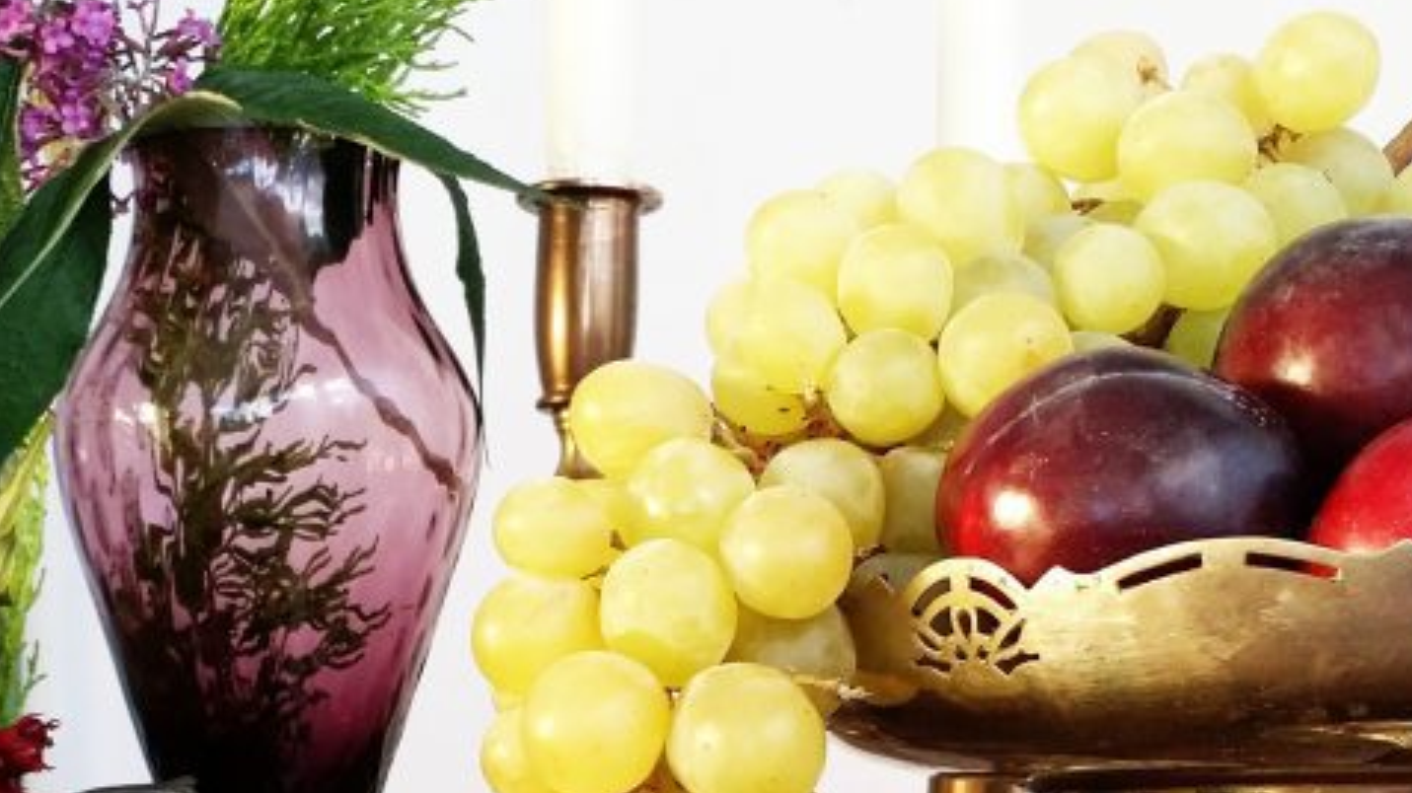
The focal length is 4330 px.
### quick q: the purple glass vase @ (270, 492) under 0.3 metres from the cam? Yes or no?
no

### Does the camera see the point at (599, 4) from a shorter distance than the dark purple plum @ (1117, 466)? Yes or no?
no

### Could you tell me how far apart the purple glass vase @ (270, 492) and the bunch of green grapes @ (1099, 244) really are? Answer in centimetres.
16.5 centimetres

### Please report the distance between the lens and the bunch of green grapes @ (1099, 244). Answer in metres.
0.782 metres

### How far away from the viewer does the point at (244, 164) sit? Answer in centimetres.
84.2 centimetres

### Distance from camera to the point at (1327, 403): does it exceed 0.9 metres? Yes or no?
no

